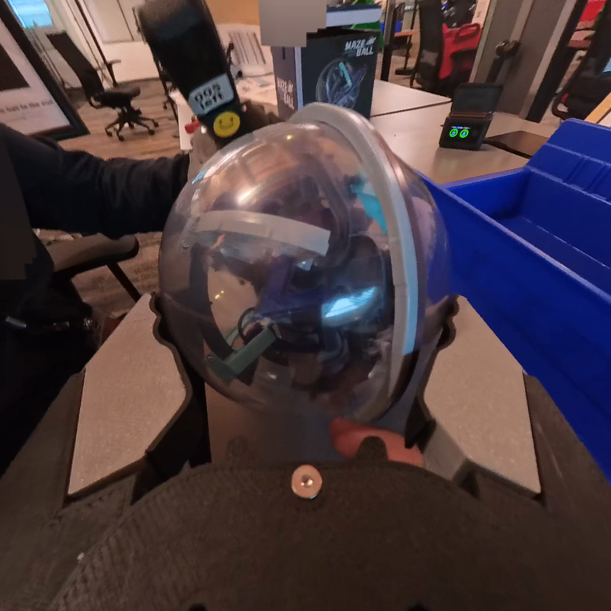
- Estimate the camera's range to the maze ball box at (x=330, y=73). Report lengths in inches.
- 19.6 inches
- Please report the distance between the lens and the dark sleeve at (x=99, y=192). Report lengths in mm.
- 340 millimetres
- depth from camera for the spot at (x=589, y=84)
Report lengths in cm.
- 154.8 centimetres
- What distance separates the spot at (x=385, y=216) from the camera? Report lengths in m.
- 0.084 metres
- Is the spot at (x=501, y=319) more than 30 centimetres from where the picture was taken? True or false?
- false
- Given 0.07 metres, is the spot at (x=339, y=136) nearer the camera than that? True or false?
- false
